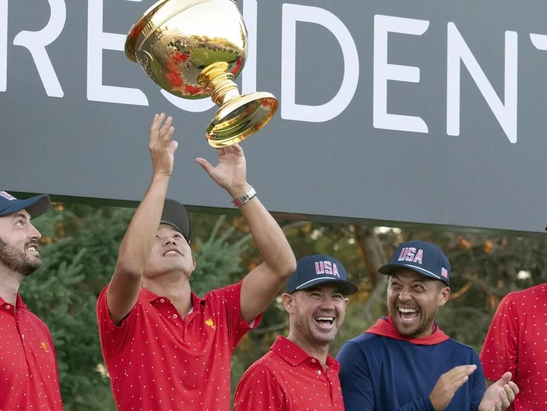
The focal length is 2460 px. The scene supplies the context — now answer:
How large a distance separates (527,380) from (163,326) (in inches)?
96.0

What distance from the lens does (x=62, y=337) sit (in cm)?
2173

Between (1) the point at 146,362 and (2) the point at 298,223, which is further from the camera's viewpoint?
(2) the point at 298,223

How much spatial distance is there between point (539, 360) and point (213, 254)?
38.4 ft

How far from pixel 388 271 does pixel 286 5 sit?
4.43 ft

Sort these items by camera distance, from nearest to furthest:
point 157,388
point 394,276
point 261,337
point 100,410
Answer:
point 157,388, point 394,276, point 100,410, point 261,337

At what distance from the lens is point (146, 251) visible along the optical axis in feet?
31.3

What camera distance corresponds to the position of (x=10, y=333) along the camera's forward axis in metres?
9.59

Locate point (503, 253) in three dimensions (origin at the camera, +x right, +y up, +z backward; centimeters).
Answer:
(312, -64, -3323)

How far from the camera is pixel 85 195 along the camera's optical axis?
35.6ft

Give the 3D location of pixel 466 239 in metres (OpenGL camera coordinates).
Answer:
(2.64, -0.47, -33.57)

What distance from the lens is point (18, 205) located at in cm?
1038

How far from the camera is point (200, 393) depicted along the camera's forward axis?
32.0ft

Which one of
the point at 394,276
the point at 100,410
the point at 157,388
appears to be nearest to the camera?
the point at 157,388

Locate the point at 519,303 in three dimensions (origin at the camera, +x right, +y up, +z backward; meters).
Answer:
(1.20, -0.48, -11.97)

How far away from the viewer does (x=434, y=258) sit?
11533 millimetres

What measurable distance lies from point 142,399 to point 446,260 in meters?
2.49

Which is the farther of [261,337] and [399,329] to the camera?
[261,337]

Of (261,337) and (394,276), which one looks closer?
(394,276)

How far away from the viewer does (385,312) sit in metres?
32.3

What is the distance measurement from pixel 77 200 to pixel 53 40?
2.37 ft

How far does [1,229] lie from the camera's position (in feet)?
33.9

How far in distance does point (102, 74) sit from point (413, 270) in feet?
5.71
